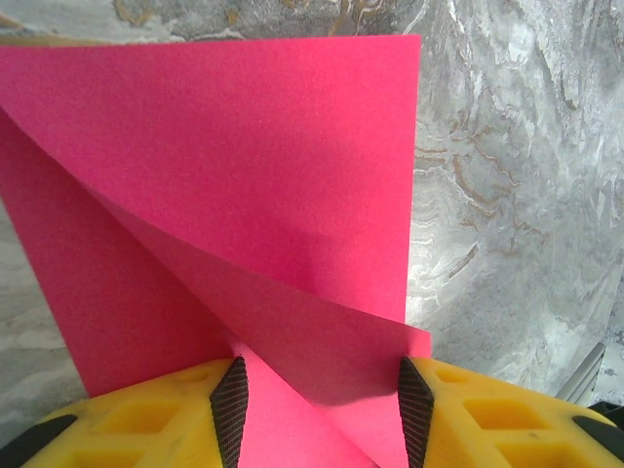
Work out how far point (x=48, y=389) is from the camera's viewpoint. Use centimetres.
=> Approximately 6.6 centimetres.
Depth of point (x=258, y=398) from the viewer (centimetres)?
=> 9.9 centimetres or so.
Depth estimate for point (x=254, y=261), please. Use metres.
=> Maybe 0.088 metres.
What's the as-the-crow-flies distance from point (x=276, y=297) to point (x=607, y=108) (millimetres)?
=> It comes to 299 millimetres.
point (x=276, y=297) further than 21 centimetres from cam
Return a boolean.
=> False
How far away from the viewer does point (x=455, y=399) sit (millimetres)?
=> Looks like 67 millimetres.
